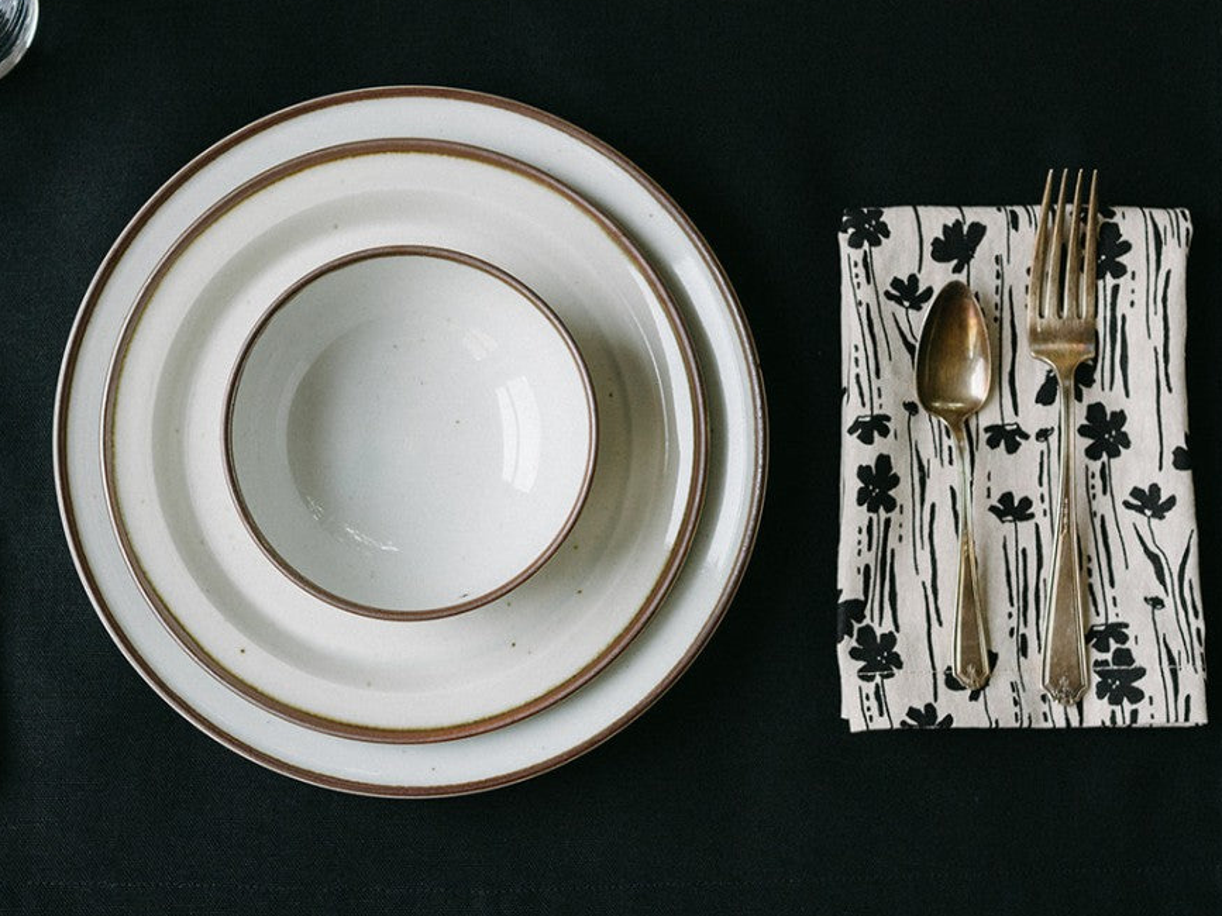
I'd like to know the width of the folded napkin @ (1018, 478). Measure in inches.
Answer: About 5.1 inches across.
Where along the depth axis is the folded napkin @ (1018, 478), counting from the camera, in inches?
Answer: Maybe 23.0 inches.
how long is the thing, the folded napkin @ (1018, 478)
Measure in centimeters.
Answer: Roughly 19.0 centimeters at its longest.
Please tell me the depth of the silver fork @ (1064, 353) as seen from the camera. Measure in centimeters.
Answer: The camera is 58.0 centimeters from the silver fork @ (1064, 353).
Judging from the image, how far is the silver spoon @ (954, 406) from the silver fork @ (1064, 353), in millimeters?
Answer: 44 millimeters
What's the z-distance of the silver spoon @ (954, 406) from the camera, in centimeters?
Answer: Depth: 58.1 centimeters.
